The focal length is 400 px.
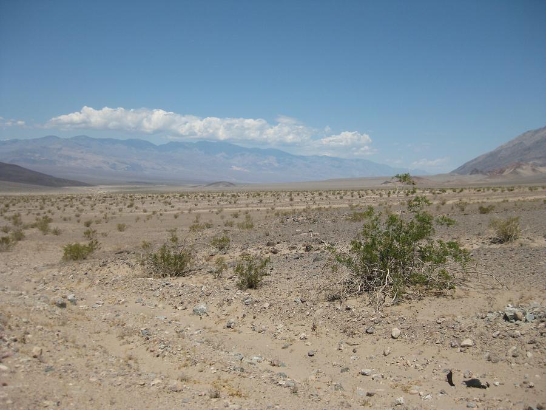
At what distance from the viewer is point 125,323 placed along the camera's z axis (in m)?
8.41

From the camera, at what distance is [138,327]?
818cm

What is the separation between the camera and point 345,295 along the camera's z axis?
8.81 meters

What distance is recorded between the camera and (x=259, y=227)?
2330 centimetres

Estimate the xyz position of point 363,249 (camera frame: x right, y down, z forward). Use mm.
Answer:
(2069, 1010, 9203)

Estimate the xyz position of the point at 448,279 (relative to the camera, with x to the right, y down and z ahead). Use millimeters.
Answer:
(3688, 1559, 8500)

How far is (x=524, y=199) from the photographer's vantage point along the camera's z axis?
36969mm

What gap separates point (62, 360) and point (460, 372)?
5990mm

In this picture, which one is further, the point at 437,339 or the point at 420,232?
the point at 420,232

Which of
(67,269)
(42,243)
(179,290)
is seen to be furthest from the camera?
(42,243)

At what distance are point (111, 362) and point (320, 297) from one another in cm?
451

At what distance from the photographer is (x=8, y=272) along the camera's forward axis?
44.7 ft

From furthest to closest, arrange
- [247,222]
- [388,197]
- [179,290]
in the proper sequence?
[388,197]
[247,222]
[179,290]

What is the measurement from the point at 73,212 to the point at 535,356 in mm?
40314

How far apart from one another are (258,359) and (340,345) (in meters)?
1.49

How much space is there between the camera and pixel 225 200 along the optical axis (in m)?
54.6

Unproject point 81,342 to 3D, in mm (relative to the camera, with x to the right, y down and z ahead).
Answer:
(-3375, 2418, 7113)

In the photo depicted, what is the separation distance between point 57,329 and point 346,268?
6443 millimetres

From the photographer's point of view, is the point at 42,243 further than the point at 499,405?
Yes

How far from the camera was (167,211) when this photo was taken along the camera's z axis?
3894 centimetres

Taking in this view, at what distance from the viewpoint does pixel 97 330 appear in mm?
7934

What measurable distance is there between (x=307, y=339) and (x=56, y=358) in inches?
166

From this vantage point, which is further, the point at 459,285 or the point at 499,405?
the point at 459,285
